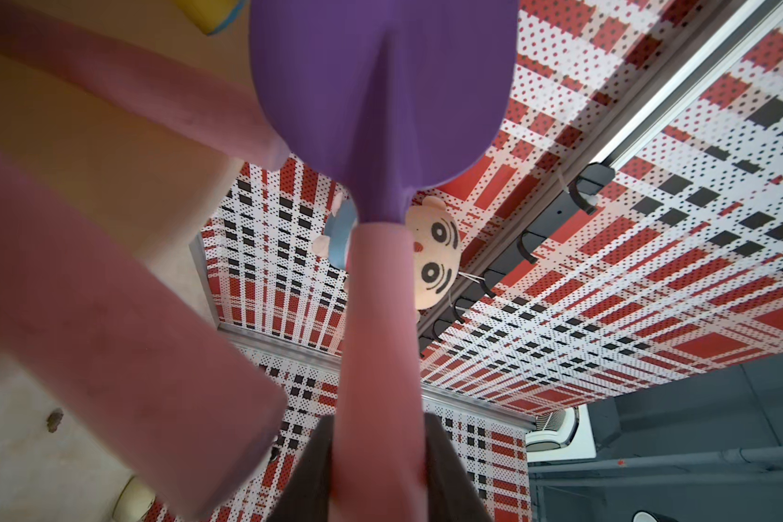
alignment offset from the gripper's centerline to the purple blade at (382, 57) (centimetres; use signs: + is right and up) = (0.2, 9.3)
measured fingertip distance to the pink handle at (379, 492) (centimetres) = 2.9
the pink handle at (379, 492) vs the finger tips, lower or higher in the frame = lower
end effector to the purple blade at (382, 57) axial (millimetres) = 37
